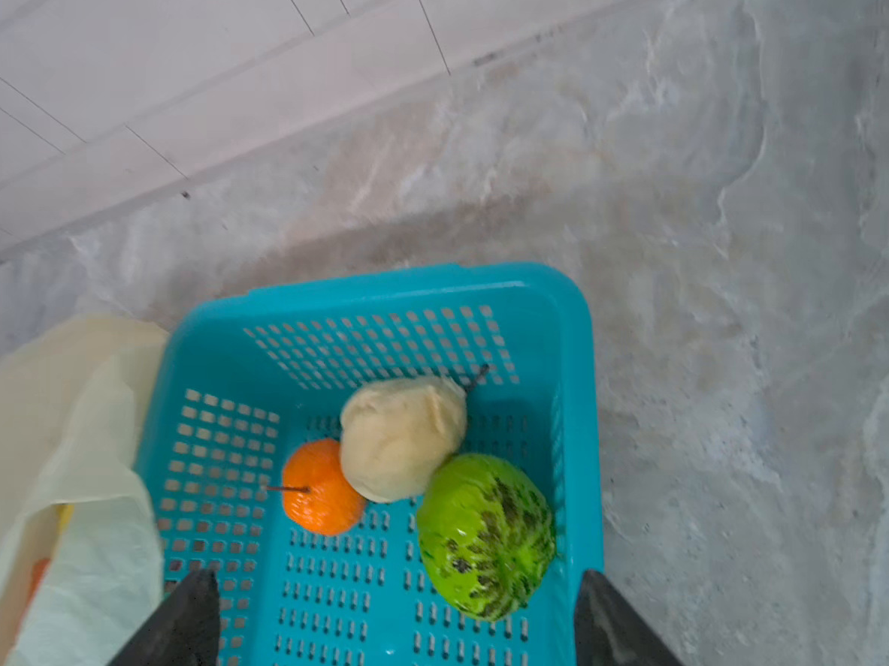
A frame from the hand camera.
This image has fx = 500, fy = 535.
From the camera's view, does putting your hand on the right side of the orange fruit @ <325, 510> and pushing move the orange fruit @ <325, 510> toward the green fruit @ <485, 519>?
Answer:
No
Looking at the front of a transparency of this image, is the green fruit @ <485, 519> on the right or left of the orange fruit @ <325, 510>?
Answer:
Right
